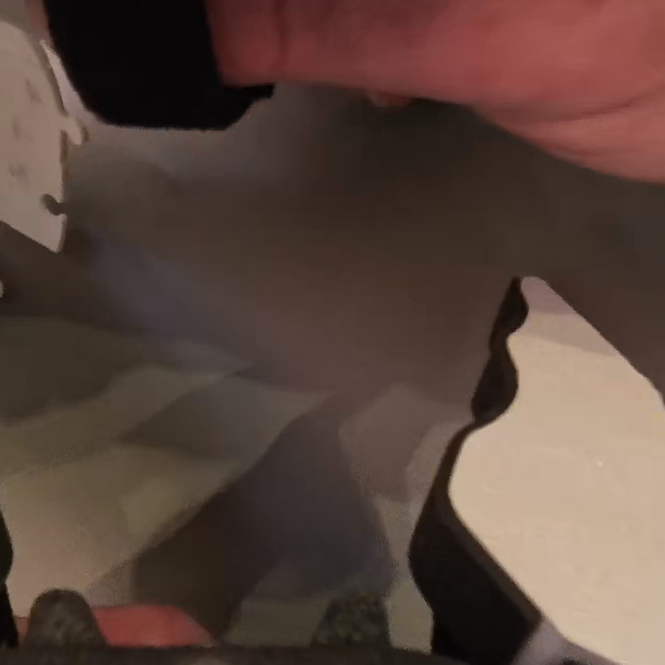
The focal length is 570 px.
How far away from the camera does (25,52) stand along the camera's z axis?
0.314 ft

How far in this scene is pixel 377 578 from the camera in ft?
0.50

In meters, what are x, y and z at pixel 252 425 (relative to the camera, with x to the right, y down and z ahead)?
(-0.023, 0.023, 0.146)

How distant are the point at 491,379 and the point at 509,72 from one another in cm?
5.1

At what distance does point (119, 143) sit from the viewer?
14.0 cm

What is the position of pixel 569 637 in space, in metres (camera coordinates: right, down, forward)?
(0.022, 0.030, 0.065)

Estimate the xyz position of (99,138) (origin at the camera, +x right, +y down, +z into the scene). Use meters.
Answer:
(-0.063, -0.053, 0.139)

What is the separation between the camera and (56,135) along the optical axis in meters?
0.11

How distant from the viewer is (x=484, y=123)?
0.504 feet

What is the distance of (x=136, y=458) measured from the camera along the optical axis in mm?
142

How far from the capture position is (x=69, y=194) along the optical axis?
0.453 feet

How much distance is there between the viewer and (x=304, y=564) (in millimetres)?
149

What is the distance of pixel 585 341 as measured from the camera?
0.11m
